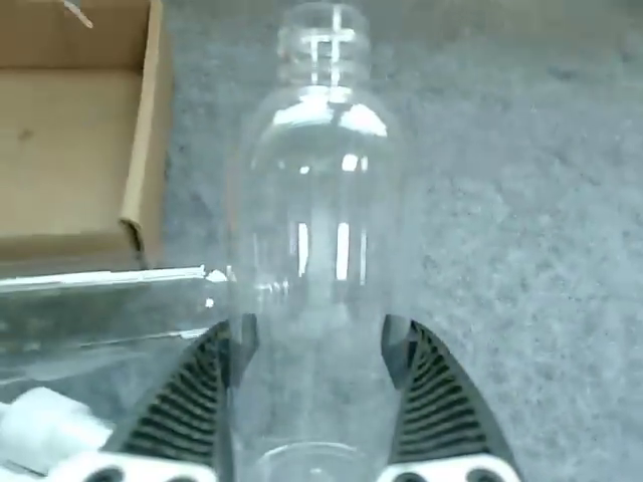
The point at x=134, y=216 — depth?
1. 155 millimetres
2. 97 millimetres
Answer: 1.
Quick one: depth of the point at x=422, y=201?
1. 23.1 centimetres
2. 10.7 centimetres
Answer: 1.
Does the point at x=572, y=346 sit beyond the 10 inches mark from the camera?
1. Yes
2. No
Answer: 2.
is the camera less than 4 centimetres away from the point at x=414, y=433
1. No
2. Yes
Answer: 1.
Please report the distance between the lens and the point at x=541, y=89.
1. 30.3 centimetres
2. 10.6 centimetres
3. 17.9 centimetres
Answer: 1.
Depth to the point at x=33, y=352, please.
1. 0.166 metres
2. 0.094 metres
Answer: 1.
